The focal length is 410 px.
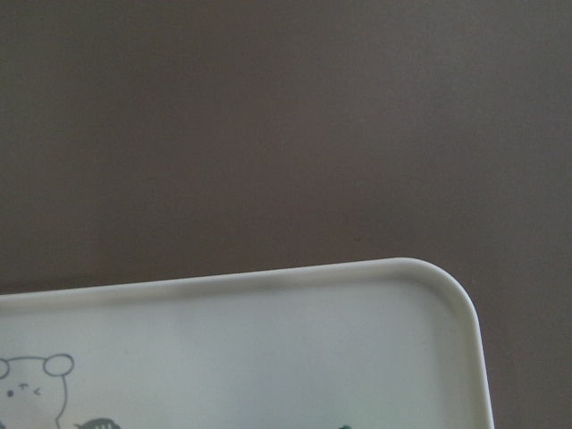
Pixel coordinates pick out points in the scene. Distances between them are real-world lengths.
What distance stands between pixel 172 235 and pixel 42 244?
83 millimetres

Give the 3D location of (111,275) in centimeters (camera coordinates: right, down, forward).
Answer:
(-10.3, 3.7, 24.2)

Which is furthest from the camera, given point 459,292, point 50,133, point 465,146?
point 50,133

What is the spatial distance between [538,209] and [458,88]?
77mm

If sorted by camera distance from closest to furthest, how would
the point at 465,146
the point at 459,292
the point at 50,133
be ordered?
the point at 459,292 < the point at 465,146 < the point at 50,133

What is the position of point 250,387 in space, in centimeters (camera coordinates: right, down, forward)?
(-1.9, 9.2, 21.8)

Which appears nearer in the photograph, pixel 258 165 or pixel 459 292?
pixel 459 292

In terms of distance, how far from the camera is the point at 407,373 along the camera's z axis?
208 millimetres

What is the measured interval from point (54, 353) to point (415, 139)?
0.781 feet

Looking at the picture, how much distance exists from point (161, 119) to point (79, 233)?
0.279 feet

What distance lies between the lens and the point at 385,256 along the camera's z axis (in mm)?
220

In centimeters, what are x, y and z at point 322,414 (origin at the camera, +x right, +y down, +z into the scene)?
(1.8, 10.3, 21.1)

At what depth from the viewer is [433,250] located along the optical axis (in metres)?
0.217

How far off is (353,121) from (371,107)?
13 mm

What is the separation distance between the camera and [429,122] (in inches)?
8.94

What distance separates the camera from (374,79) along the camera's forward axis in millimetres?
236

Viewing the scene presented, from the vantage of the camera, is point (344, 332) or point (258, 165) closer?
point (344, 332)

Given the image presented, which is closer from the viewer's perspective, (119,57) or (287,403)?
(287,403)

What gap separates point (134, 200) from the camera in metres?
0.247

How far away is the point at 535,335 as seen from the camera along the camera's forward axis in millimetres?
203

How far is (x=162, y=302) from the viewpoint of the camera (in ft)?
0.763

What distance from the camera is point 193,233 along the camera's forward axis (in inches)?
9.37

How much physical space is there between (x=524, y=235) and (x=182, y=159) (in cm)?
19.2
